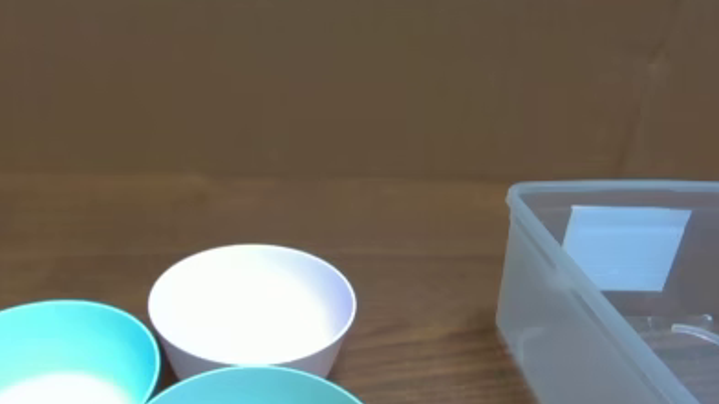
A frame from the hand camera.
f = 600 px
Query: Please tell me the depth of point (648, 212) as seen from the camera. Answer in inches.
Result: The camera is separated from point (648, 212) by 15.9 in.
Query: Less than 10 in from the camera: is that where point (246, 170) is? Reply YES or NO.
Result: NO
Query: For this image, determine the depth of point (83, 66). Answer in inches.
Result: The camera is separated from point (83, 66) by 21.5 in.
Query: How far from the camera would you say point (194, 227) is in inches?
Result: The depth of point (194, 227) is 19.8 in.
